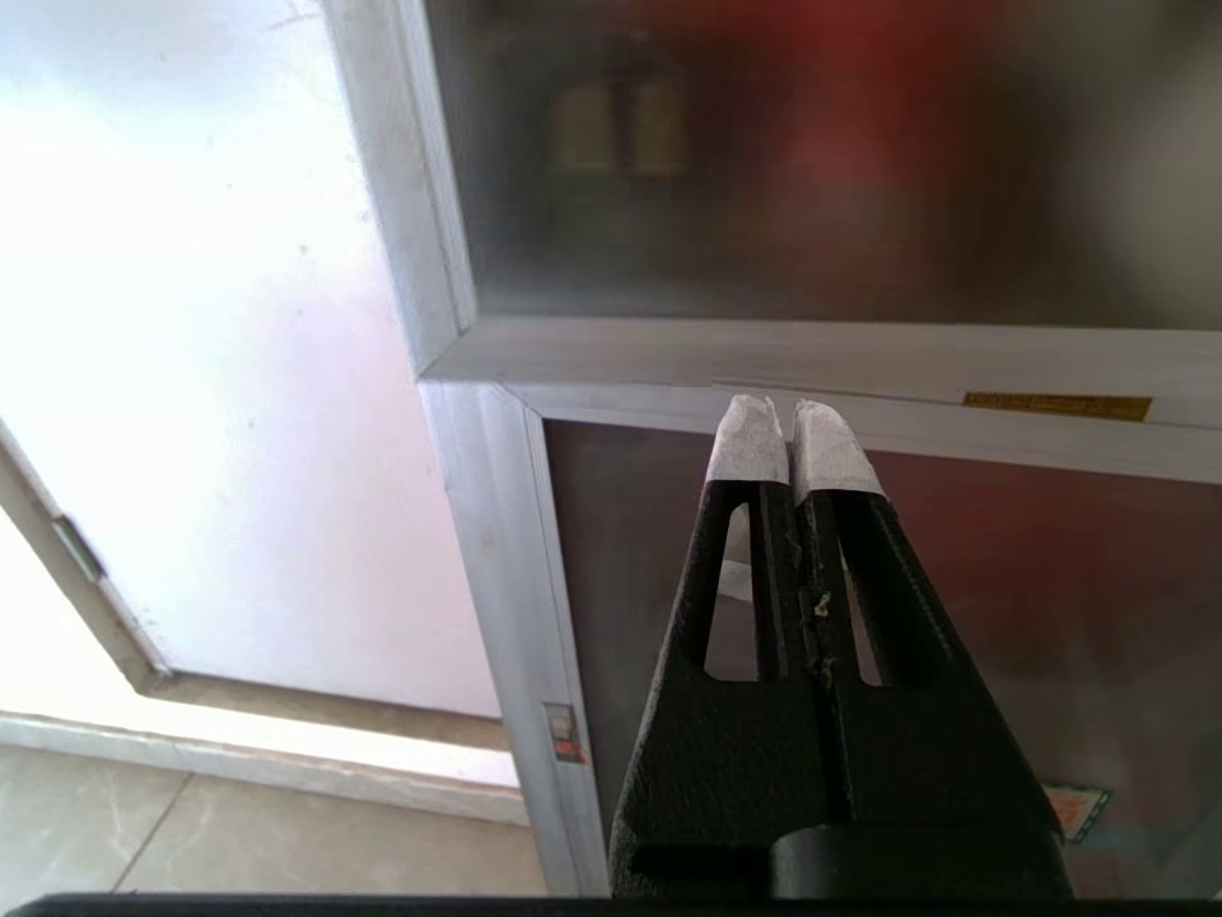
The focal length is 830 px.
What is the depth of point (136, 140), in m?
0.630
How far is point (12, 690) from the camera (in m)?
1.170
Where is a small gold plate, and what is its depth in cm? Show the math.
Location: (1058, 406)
Edge pixels: (961, 403), (1149, 409)
Apparent size = √((1149 - 961)² + (409 - 403)²) = 188 px
True size ≈ 8.9 cm
Depth = focal length · true size / apparent size = 830 · 8.9 / 188 = 39.3 cm
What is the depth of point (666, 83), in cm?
34.7
